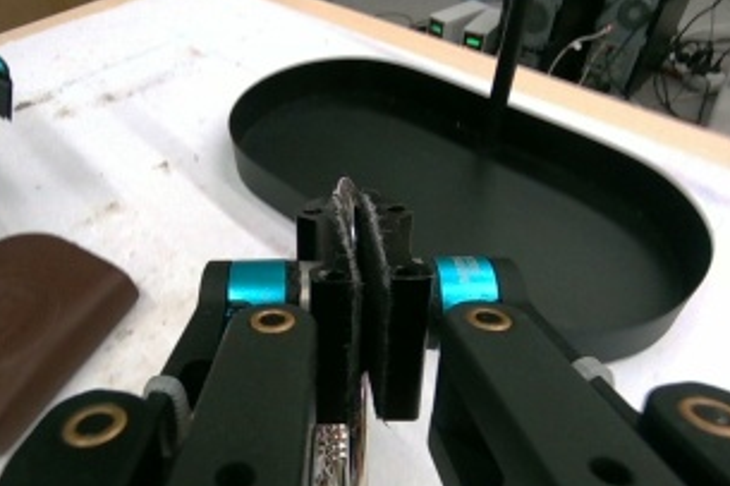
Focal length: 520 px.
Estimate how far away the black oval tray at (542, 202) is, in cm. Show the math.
Physical span ≈ 29.7 cm
Edges: (250, 88), (691, 293)
Span in the image = √((691 - 250)² + (293 - 88)²) = 486 px
Distance from the camera = focal length · physical span / span in the image = 520 · 29.7 / 486 = 31.8 cm
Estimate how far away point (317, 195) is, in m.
0.33
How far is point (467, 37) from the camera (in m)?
1.65
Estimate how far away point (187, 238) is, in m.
0.31
